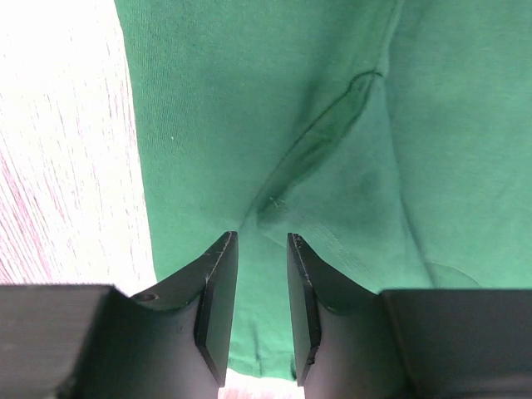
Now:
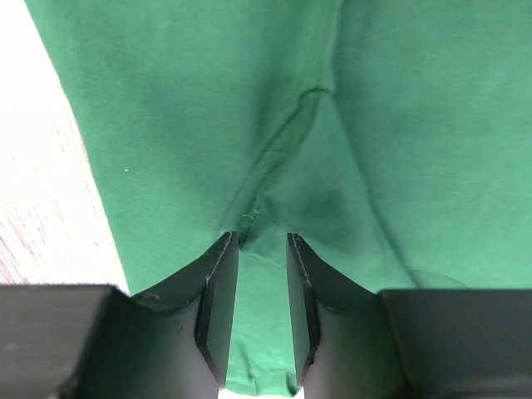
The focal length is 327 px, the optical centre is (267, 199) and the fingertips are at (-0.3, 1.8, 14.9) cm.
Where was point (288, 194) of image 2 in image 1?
[324, 175]
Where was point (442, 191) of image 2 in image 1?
[467, 186]
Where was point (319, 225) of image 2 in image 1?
[348, 210]
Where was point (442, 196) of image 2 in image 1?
[466, 191]
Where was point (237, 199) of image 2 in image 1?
[271, 179]
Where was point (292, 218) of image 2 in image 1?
[321, 201]
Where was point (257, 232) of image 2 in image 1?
[284, 215]
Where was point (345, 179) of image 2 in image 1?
[381, 165]
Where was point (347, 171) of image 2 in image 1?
[384, 157]
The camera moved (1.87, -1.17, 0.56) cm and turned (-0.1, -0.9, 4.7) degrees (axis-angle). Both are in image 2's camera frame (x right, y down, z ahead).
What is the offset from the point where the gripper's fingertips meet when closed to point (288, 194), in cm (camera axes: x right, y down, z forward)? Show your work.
Match in image 1: (324, 175)
Lens distortion: small
Corrected for the turn = (324, 175) rotated by (0.1, 0.9, -4.7) degrees = (327, 170)
Parallax in x = 327 − 288 = 39 px
Pixels from centre = 327 − 267 = 60 px
Depth = (focal length × move right − pixels from centre × move ahead) ÷ parallax = (327 × 1.87 − 60 × 0.56) ÷ 39 = (611.49 − 33.6) ÷ 39 = 577.89 ÷ 39 = 14.8 cm
Right of the camera = (x − centre x) × depth ÷ focal length = (288 − 267) × 14.8 ÷ 327 = 1.0 cm
Down from the camera = (y − centre y) × depth ÷ focal length = (194 − 199) × 14.8 ÷ 327 = -0.2 cm
From the fingertips = (right, down, depth) − fingertips = (1.0, -0.2, 14.8) − (-0.3, 1.8, 14.9) = (1.3, -2.0, -0.1) cm
Between the fingers? maybe
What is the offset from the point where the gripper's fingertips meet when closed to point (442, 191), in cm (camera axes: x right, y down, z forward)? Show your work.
Match in image 1: (467, 186)
Lens distortion: small
Corrected for the turn = (467, 186) rotated by (0.1, 0.9, -4.7) degrees = (472, 169)
Parallax in x = 472 − 442 = 30 px
Pixels from centre = 472 − 267 = 205 px
Depth = (focal length × move right − pixels from centre × move ahead) ÷ parallax = (327 × 1.87 − 205 × 0.56) ÷ 30 = (611.49 − 114.8) ÷ 30 = 496.69 ÷ 30 = 16.6 cm
Right of the camera = (x − centre x) × depth ÷ focal length = (442 − 267) × 16.6 ÷ 327 = 8.9 cm
Down from the camera = (y − centre y) × depth ÷ focal length = (191 − 199) × 16.6 ÷ 327 = -0.4 cm
From the fingertips = (right, down, depth) − fingertips = (8.9, -0.4, 16.6) − (-0.3, 1.8, 14.9) = (9.2, -2.2, 1.7) cm
Between the fingers? no
